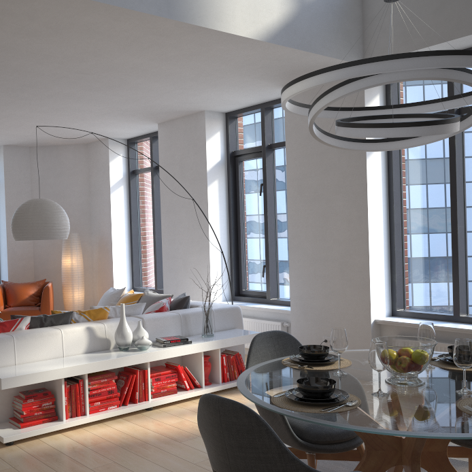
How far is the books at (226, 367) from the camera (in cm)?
572.5
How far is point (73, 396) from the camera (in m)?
4.749
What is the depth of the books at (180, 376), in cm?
540.6
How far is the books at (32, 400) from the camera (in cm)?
463.1
